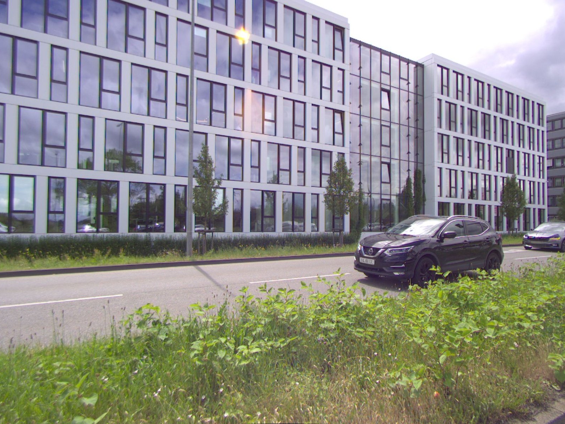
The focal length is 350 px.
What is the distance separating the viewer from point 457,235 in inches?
331

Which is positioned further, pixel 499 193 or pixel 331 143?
pixel 499 193

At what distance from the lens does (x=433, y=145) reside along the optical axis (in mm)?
36297

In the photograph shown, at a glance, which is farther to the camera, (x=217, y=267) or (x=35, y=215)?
(x=35, y=215)

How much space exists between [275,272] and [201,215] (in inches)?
433

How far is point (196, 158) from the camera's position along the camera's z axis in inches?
749

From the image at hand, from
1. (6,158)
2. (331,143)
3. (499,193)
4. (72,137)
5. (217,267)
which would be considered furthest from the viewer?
(499,193)

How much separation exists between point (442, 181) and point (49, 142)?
34.7m

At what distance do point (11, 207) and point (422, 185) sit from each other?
34738mm

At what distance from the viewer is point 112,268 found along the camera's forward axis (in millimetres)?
9477

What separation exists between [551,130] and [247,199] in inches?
2585

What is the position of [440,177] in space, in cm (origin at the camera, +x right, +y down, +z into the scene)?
(1678, -357, 3685)

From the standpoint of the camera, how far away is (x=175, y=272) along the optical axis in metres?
8.81

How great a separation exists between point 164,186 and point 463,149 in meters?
33.1

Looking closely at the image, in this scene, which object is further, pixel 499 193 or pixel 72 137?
pixel 499 193

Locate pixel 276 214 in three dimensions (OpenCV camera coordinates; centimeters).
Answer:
(-45, 17, 2640)

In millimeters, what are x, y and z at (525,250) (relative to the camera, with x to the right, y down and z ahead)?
(11028, 1691, 15636)

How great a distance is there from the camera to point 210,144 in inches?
940

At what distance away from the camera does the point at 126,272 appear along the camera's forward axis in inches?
360

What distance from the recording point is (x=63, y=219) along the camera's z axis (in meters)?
19.4

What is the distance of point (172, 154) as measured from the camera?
22.5 meters

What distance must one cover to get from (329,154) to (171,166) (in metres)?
13.3

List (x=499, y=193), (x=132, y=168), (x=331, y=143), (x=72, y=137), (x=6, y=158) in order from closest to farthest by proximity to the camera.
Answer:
(x=6, y=158), (x=72, y=137), (x=132, y=168), (x=331, y=143), (x=499, y=193)
